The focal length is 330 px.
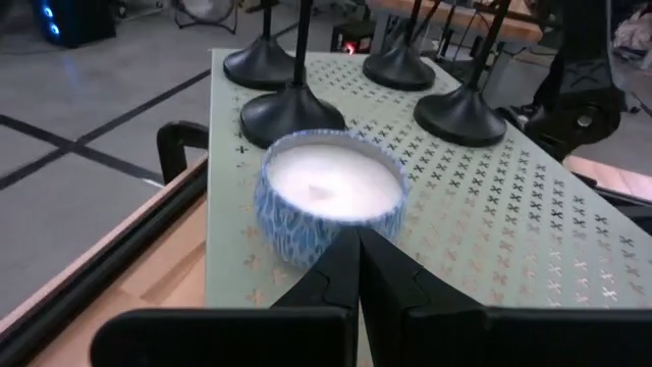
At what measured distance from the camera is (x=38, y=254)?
1212 millimetres

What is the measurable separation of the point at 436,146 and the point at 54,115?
7.708 feet

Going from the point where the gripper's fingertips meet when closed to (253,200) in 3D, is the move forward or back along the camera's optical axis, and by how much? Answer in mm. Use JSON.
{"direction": "forward", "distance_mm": 54}

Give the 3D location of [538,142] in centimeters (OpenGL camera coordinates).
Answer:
(24.2, 5.1, -37.6)

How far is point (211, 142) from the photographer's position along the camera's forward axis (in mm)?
197

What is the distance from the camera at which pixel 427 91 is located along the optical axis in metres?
0.30

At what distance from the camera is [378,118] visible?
0.25 metres

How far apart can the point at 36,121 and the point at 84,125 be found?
0.819ft

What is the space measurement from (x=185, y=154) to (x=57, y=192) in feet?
4.78

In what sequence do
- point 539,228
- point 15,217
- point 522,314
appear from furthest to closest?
point 15,217, point 539,228, point 522,314

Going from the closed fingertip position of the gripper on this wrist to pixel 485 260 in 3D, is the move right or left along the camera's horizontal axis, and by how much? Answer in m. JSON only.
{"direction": "right", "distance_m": 0.063}

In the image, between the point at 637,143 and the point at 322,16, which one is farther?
the point at 322,16

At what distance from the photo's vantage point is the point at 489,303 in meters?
0.13

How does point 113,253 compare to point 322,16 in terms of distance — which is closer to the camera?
point 113,253

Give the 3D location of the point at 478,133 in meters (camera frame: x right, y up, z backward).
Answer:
(0.105, 0.037, -0.230)

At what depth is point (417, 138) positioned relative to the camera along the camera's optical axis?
0.23 m

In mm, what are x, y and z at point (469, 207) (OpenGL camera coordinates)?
(78, -12, -182)

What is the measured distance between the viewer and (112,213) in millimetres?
1389

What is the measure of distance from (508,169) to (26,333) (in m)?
0.36

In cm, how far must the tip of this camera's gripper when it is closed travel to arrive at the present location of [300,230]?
2.8

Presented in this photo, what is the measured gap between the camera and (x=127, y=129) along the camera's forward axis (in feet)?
6.09

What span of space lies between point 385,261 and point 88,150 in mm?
2035

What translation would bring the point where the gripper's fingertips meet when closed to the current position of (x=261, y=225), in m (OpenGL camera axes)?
(-0.039, 0.002, -0.035)

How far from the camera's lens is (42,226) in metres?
1.30

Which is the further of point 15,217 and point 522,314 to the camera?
point 15,217

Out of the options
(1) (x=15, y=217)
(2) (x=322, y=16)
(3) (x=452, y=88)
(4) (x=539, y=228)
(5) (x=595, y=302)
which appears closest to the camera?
(5) (x=595, y=302)

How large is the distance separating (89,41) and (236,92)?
10.507 ft
